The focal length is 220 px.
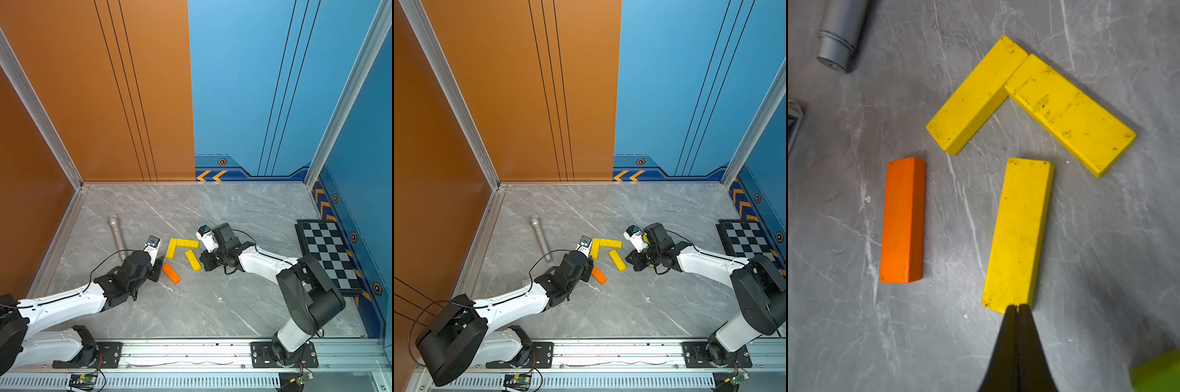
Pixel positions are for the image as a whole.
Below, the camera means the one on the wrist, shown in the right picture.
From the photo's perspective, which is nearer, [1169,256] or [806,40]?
[1169,256]

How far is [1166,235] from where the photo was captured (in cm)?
10.8

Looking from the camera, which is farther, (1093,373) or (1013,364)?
(1093,373)

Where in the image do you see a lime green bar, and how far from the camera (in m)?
(1166, 373), 0.092 m

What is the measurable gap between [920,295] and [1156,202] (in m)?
0.175

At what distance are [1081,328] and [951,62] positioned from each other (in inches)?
8.58

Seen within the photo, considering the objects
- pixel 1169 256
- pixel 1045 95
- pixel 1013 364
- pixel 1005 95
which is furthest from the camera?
pixel 1005 95

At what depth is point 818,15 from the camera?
0.327 meters

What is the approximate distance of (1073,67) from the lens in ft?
0.486

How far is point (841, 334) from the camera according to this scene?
21.2cm

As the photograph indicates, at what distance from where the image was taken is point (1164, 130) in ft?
0.379

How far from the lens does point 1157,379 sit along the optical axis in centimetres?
9.3

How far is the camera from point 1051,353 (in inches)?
5.07

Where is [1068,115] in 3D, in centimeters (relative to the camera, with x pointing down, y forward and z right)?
(-4.7, 13.0, 5.3)

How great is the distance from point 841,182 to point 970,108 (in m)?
0.161

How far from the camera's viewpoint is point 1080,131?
125mm

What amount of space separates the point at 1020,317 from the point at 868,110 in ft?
0.797

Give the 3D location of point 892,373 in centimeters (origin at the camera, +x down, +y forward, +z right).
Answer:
(12.4, 18.1, -6.6)
